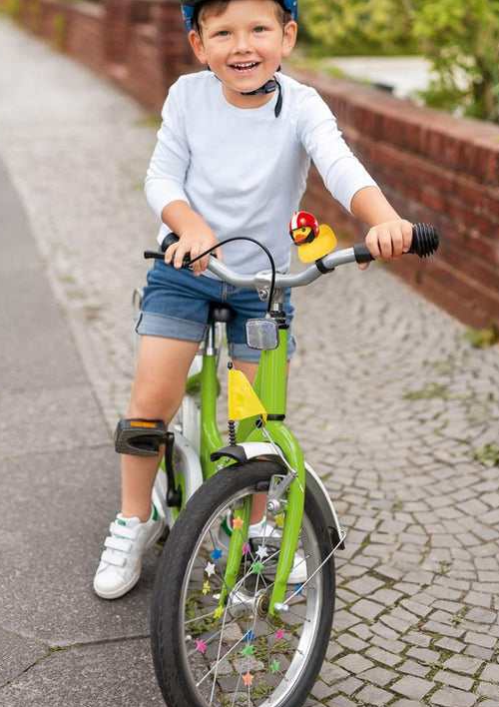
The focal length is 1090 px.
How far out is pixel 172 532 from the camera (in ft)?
7.94

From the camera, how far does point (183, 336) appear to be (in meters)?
2.93

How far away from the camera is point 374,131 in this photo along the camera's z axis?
650 cm

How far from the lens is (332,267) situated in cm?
238

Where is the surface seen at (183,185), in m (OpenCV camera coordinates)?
(-0.18, -0.45, 2.91)

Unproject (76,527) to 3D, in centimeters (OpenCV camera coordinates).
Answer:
(-59, 59, 371)

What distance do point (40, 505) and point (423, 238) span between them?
2.08 metres

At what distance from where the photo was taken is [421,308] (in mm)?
5870

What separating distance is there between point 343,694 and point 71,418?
7.06 ft

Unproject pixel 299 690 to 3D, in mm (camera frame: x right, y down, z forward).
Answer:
(124, 827, 2673)

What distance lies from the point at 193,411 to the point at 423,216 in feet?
10.2

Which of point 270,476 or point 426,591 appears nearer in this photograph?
point 270,476

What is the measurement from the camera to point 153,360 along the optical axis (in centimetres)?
294

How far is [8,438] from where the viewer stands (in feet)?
14.6

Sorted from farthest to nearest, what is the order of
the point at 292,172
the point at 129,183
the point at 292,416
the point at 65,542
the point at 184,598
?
the point at 129,183 → the point at 292,416 → the point at 65,542 → the point at 292,172 → the point at 184,598

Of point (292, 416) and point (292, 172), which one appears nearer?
point (292, 172)

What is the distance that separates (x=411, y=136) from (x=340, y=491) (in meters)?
2.75

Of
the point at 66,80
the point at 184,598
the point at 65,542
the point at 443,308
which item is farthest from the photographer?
the point at 66,80

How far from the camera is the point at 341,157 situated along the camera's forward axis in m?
2.66

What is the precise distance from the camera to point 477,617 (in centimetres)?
315

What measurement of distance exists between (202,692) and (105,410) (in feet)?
6.76

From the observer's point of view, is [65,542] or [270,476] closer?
[270,476]

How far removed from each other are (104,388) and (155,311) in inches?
80.6
